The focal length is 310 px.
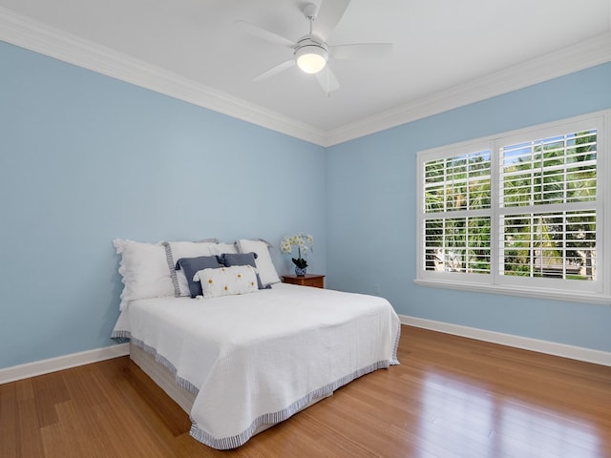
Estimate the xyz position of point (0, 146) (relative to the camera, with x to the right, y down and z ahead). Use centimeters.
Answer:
(-229, -62, 234)

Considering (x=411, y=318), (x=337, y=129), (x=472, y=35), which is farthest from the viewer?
(x=337, y=129)

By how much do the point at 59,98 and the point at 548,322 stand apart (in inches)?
187

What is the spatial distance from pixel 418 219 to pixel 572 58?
2014mm

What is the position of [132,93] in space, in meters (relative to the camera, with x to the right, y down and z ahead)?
(-1.66, -1.31, 2.99)

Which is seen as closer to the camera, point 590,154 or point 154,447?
point 154,447

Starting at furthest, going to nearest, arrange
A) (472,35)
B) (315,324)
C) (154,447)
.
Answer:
1. (472,35)
2. (315,324)
3. (154,447)

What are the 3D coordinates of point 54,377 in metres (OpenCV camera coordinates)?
(-1.95, 1.16, 2.42)

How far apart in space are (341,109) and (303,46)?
73.8 inches

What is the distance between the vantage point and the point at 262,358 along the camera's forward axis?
171 centimetres

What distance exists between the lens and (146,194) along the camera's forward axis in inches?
121

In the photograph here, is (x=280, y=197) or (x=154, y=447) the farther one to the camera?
(x=280, y=197)

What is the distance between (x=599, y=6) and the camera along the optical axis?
2.23m

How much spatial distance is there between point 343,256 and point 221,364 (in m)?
3.30

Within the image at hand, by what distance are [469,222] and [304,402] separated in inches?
103

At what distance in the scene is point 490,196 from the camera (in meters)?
3.28

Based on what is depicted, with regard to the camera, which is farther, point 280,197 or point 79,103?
point 280,197

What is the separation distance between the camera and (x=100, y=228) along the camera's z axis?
278 cm

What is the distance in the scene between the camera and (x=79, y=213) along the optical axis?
267 cm

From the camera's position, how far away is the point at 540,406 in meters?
1.99

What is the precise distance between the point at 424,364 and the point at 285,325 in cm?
148

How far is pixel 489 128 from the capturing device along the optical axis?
3289 millimetres

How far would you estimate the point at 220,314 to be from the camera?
2.13 meters
